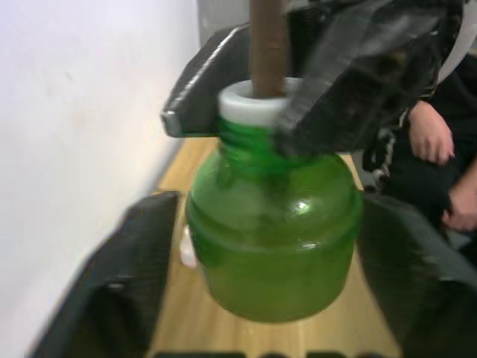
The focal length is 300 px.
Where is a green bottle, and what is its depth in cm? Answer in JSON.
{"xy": [273, 220], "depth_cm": 6.9}
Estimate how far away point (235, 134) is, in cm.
6.4
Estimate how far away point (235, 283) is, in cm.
7.7
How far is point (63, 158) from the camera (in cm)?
25.8
